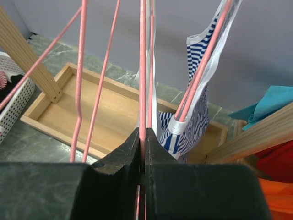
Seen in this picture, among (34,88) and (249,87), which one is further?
(34,88)

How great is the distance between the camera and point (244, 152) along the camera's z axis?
321 millimetres

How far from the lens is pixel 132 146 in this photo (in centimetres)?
10.0

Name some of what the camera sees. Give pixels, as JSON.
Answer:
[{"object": "white fabric", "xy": [154, 91]}, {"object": "pink hanger wire", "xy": [142, 68]}]

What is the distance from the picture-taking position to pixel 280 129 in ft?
0.801

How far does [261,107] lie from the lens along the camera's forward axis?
1.327ft

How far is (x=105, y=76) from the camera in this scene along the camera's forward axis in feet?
2.156

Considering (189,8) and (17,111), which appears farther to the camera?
(17,111)

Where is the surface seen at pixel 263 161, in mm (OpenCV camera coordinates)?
(250, 114, 390)

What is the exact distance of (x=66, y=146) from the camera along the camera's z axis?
0.539 metres

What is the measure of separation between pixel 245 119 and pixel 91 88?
49.7cm

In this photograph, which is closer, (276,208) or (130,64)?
(276,208)

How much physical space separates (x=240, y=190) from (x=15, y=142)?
659 millimetres

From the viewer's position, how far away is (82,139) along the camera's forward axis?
545 millimetres

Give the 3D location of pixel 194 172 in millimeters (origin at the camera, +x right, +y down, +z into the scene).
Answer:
(8, 12, 33)

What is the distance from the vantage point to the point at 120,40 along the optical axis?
1.895 ft

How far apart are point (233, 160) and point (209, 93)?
11.29 inches

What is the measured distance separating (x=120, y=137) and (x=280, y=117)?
0.416 m
